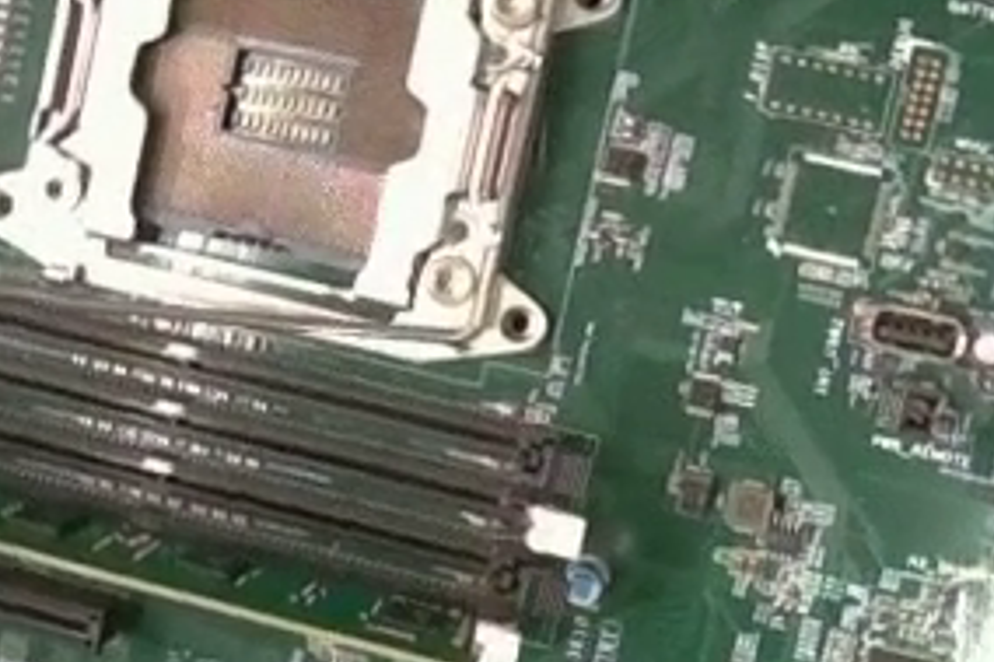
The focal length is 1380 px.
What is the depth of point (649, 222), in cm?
22.8
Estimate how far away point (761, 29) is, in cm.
22.4
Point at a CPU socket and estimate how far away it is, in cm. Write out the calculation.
Pixel: (292, 85)
Endpoints: (54, 28), (534, 127)
Size in the image = √((534 - 54)² + (127 - 28)²) = 490 px
True size ≈ 8.4 cm
Depth = focal length × true size / size in the image = 1380 × 8.4 / 490 = 23.7 cm
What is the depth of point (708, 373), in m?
0.228
